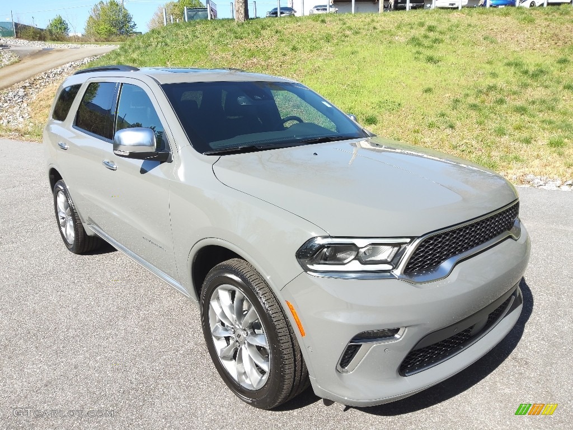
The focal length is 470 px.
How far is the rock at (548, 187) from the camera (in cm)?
729.3
